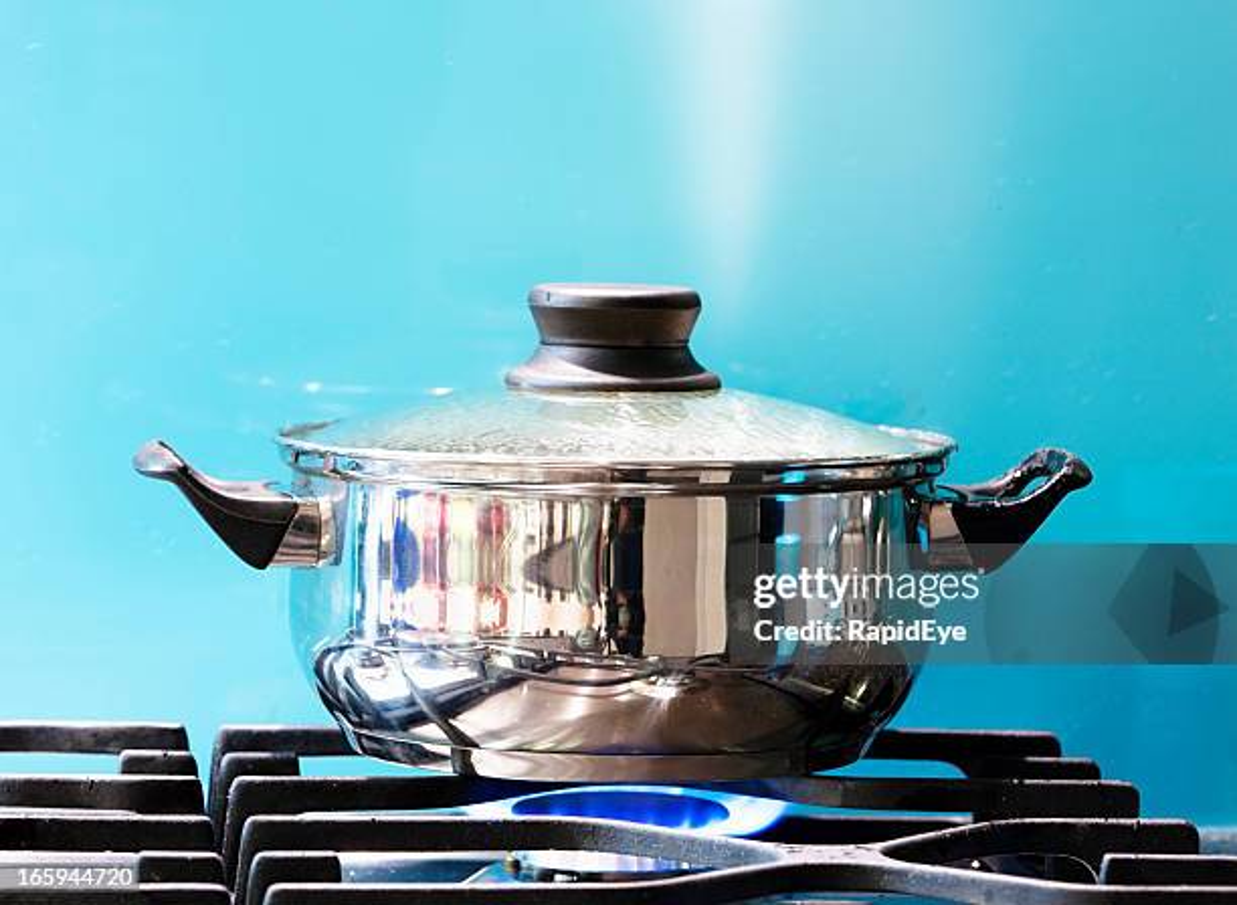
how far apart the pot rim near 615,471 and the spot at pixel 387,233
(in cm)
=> 23.6
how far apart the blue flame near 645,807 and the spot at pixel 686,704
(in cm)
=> 9.2
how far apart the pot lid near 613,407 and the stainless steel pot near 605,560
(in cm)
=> 6.6
